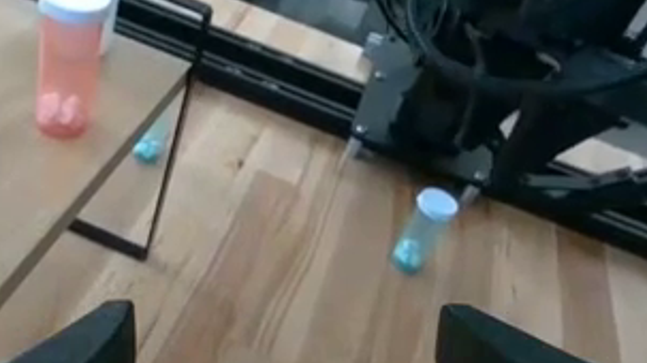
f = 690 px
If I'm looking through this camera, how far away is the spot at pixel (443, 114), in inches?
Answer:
About 23.7 inches
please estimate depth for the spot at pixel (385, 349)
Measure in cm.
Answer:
About 45.3 centimetres
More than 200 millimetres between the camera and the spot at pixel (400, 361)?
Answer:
Yes
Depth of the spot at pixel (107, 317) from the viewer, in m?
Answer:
About 0.093 metres
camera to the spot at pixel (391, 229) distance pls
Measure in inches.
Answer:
About 21.7 inches
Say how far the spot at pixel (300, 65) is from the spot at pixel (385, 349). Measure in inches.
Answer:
About 12.4 inches
